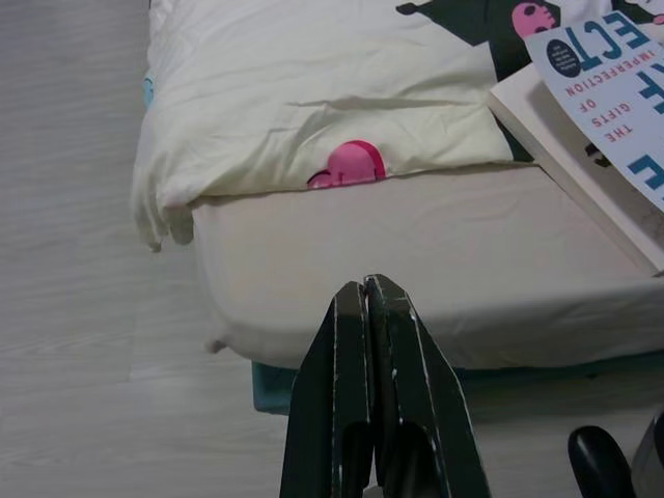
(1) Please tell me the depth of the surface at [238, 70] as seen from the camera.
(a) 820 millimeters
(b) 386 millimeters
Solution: b
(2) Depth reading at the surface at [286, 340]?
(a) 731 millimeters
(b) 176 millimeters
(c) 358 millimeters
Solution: c
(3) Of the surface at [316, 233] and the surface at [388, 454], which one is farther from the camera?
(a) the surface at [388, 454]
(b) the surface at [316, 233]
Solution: b
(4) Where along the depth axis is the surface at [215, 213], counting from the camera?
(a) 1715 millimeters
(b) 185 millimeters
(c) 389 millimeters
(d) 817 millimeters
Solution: c
